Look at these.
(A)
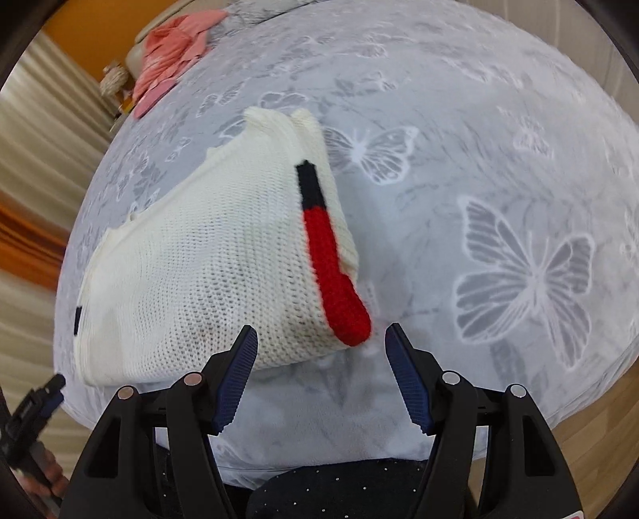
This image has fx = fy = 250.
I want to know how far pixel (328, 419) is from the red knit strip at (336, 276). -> Approximately 10.3 cm.
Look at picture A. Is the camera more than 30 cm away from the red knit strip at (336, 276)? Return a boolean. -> False
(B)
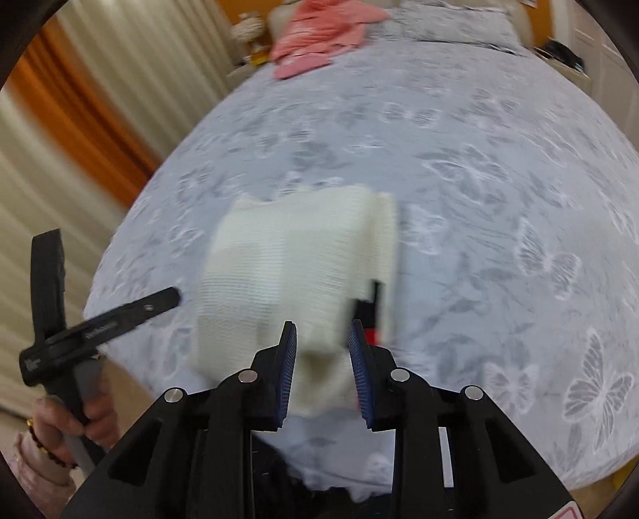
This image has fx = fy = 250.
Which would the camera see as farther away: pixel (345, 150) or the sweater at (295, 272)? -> Pixel (345, 150).
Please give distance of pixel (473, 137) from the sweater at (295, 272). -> Approximately 42.6 cm.
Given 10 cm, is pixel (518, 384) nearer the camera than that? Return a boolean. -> False
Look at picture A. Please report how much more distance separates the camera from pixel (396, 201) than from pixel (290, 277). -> Approximately 4.5 cm.
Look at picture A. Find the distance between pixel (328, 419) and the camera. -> Approximately 15.0 cm.
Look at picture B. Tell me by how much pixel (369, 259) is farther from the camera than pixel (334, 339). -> Approximately 4.0 cm.
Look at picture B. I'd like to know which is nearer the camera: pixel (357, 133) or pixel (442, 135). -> Pixel (442, 135).
